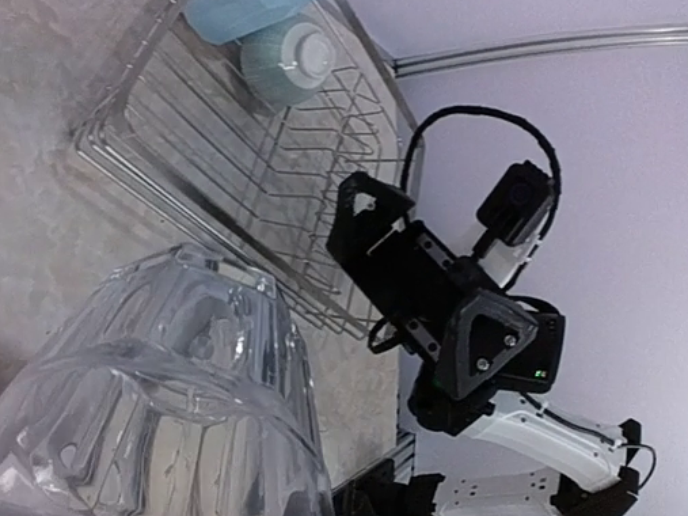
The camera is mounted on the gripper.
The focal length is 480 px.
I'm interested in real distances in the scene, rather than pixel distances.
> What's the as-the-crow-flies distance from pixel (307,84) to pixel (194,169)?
Roughly 148 mm.
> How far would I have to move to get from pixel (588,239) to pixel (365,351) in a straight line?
432 mm or so.
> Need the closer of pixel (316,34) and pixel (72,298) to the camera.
Pretty sure it's pixel (72,298).
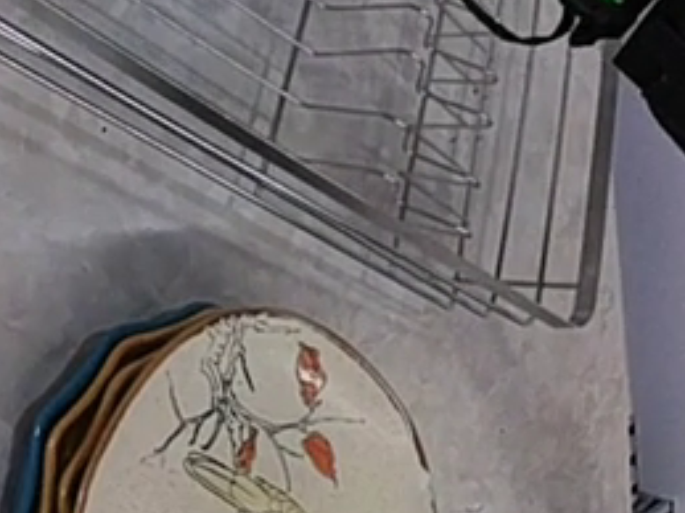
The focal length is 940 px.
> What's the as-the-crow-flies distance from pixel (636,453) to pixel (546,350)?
Roughly 204 mm.
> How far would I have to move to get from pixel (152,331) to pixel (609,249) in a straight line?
516 mm or so.
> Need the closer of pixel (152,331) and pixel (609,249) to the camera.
Pretty sure it's pixel (152,331).
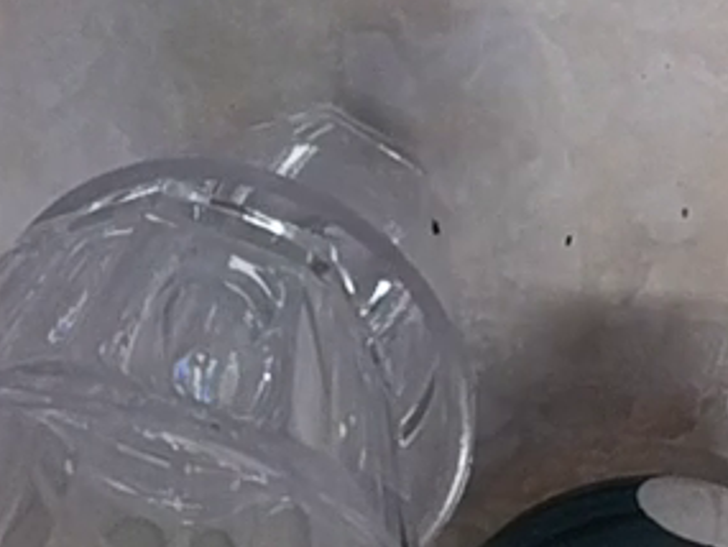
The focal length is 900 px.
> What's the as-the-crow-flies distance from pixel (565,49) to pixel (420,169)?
Roughly 46 mm.
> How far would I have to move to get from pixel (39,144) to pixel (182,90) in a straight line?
42 mm or so.
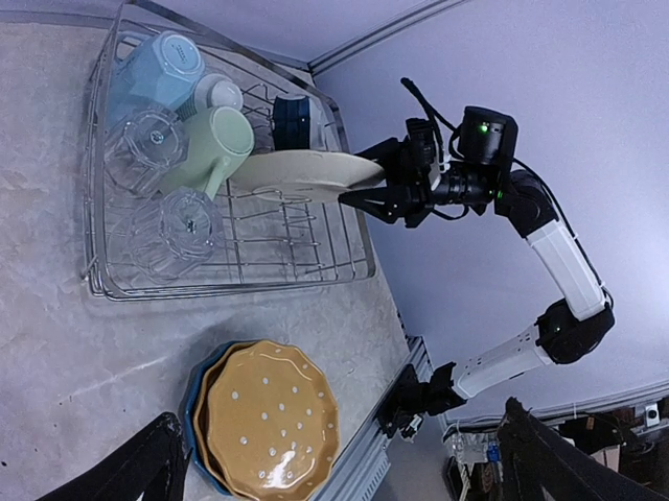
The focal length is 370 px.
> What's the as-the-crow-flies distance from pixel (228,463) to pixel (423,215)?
Roughly 354 mm.
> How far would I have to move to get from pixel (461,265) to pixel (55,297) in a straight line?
780 mm or so.
